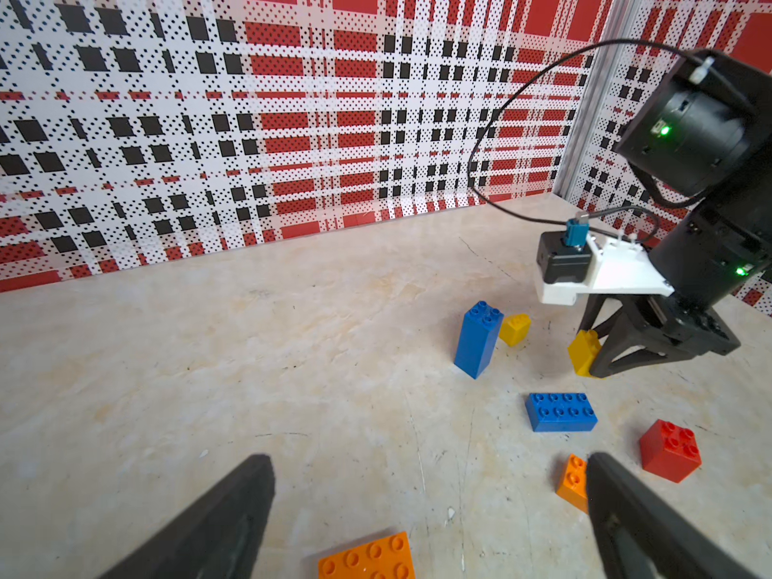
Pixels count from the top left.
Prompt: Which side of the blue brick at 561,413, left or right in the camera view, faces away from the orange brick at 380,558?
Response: Right

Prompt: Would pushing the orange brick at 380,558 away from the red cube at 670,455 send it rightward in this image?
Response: No

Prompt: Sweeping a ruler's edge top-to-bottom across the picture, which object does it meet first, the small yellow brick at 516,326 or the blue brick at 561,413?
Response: The small yellow brick

